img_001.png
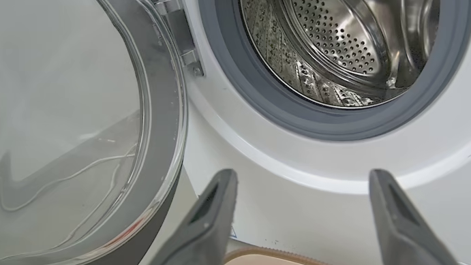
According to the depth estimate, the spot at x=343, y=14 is 0.76 meters from the camera.
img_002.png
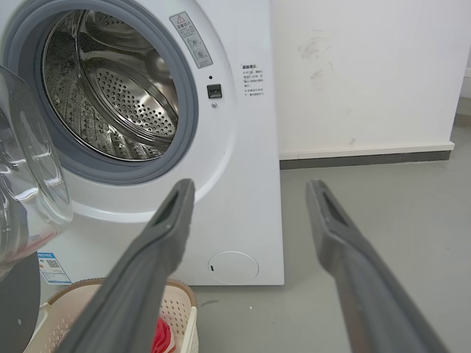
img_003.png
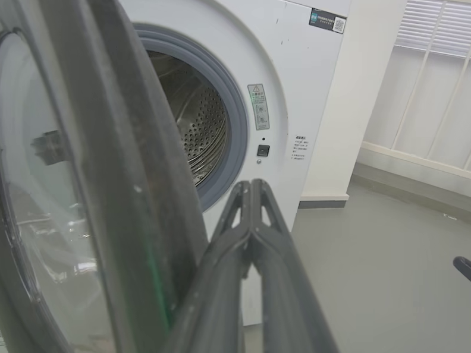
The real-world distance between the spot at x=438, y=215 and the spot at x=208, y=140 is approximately 1.44 meters.
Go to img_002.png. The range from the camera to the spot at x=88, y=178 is 0.59 meters.
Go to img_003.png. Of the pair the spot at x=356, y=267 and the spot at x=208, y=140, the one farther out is the spot at x=356, y=267.
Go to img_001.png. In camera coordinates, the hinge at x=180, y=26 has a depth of 0.52 meters.
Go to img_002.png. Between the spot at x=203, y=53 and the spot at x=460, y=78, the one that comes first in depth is the spot at x=203, y=53.
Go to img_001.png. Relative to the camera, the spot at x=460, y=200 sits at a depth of 0.39 meters.
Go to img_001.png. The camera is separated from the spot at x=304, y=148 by 0.52 meters.
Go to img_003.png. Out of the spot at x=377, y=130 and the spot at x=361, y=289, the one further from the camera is the spot at x=377, y=130.
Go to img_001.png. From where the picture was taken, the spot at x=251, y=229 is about 0.69 meters away.
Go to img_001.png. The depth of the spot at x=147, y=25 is 0.47 meters.
